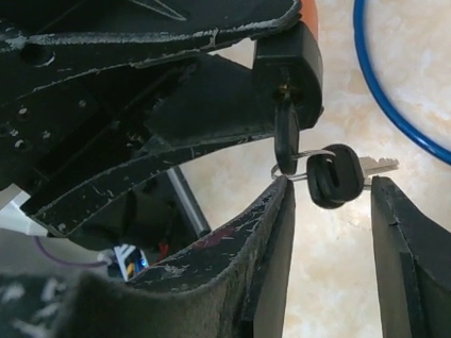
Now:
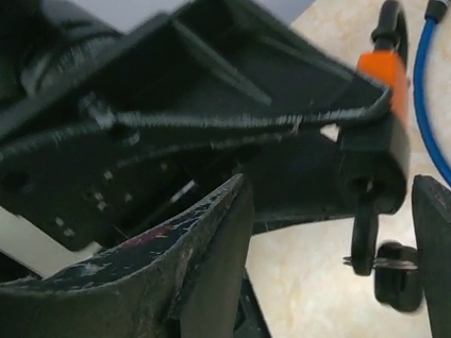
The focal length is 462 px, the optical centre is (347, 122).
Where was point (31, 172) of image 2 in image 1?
moved
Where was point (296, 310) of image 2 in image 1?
hidden
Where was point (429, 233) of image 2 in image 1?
on the gripper
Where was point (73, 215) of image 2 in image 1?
moved
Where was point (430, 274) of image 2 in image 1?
on the gripper
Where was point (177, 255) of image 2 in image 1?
on the gripper
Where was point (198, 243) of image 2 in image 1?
on the gripper
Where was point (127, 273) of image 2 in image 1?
on the gripper
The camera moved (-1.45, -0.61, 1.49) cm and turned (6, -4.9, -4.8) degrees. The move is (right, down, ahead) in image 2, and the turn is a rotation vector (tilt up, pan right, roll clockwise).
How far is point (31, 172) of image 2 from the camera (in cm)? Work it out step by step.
Same point in image 1: it moved, so can't triangulate
Depth ~ 13.5 cm
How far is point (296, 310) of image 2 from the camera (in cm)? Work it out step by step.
Same point in image 1: hidden, so can't triangulate
Depth ~ 46.7 cm
